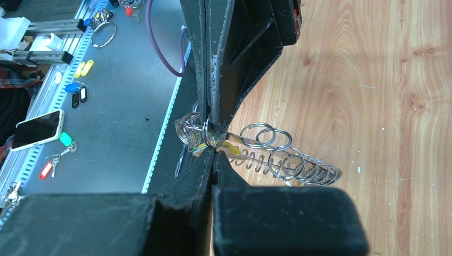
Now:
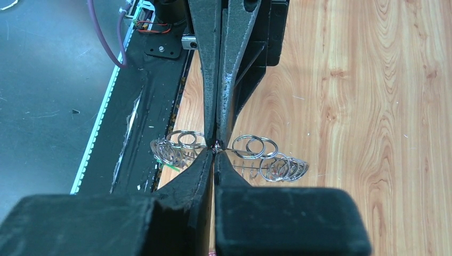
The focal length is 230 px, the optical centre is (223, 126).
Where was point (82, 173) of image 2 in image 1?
[151, 172]
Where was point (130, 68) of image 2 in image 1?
[189, 76]
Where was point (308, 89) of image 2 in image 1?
[381, 76]
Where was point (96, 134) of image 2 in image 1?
[162, 137]
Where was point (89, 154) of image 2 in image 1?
[156, 155]
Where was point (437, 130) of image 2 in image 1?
out of view
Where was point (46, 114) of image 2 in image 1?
[127, 122]
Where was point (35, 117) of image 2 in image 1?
[120, 125]
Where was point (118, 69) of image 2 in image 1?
[180, 79]
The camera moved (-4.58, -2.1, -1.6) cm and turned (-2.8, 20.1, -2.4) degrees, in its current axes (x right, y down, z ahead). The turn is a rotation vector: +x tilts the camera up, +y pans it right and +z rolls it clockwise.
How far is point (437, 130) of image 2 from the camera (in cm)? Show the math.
Same point in image 1: out of view, so can't triangulate
Depth ≈ 40.8 cm
